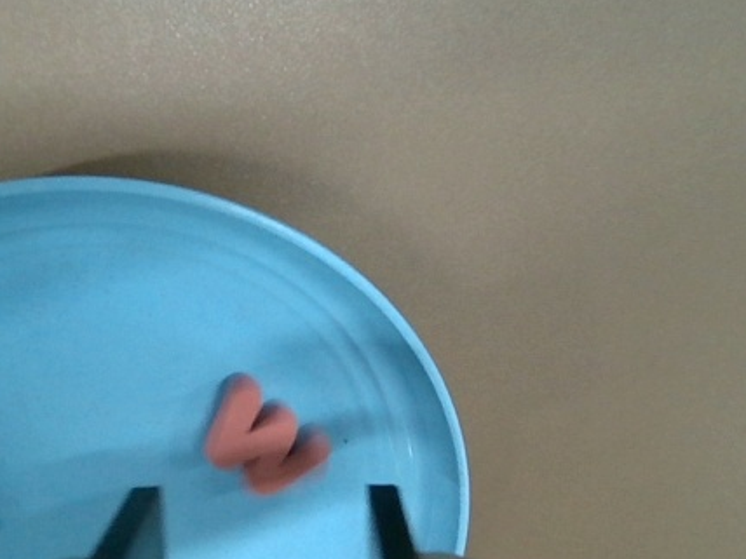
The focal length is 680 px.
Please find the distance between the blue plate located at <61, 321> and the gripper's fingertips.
Roughly 7.0 cm.
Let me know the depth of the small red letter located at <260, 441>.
Approximately 18.4 cm.
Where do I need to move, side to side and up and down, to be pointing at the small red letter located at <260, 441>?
Adjust 0.2 cm left and 1.1 cm up.
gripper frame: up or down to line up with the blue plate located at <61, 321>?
You'd move up.
